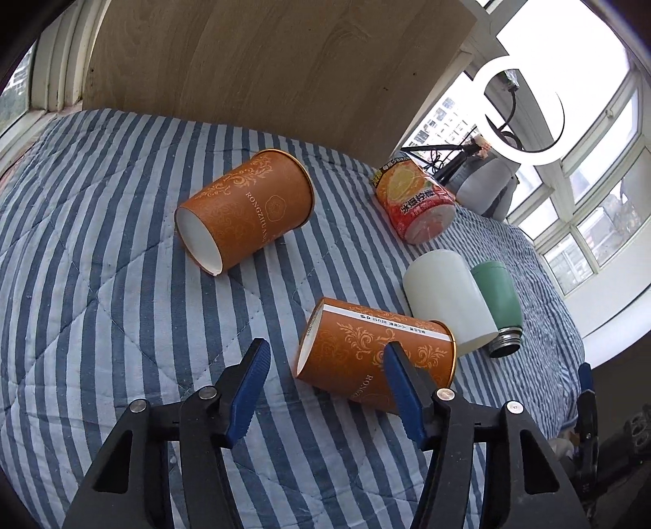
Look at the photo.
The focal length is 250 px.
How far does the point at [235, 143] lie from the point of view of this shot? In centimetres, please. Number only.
25.1
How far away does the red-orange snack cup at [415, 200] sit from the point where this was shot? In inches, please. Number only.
10.3
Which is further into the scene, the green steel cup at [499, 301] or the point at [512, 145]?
point at [512, 145]
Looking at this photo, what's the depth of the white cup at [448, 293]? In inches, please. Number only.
7.6
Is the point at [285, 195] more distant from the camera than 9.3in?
No
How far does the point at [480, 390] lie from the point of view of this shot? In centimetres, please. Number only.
22.3
